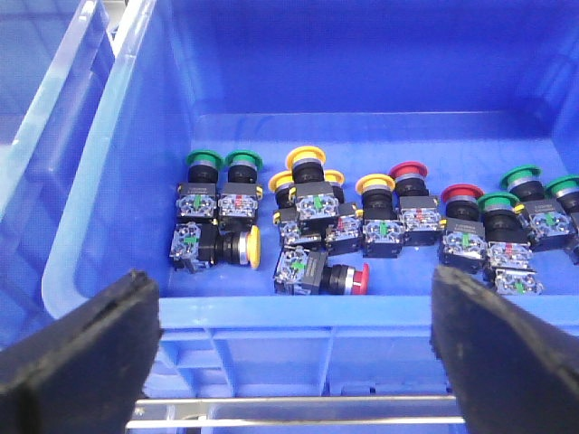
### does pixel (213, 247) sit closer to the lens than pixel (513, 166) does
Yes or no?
Yes

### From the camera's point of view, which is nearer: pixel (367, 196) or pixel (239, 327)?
Pixel (239, 327)

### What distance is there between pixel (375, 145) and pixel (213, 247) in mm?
219 millimetres

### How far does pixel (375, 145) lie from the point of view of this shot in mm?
491 millimetres

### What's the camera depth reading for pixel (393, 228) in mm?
397 millimetres

